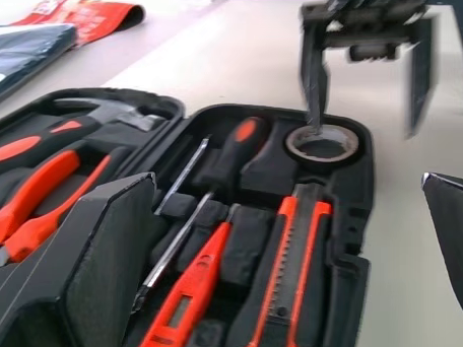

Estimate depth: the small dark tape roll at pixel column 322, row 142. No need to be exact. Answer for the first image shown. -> Around 12 inches.
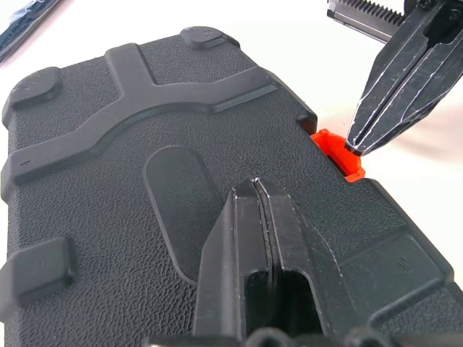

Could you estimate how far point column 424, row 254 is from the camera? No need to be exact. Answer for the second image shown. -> The depth is 4 inches.
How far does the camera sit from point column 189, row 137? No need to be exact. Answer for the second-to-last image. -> I'd say 12 inches.
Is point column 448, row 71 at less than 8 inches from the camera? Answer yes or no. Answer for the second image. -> yes
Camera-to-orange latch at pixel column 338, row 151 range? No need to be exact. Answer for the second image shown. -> The orange latch at pixel column 338, row 151 sits about 5 inches away.
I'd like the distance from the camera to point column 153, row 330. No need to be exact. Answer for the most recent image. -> 3 inches or so.
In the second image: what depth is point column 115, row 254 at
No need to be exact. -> The depth is 4 inches.
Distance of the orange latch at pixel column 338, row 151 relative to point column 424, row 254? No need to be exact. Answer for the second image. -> Somewhere around 2 inches.
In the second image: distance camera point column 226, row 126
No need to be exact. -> It's roughly 5 inches from the lens.
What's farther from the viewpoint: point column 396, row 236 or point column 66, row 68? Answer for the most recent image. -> Point column 66, row 68 is deeper.
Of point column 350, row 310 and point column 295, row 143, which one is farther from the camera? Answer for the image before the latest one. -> Point column 295, row 143 is further.
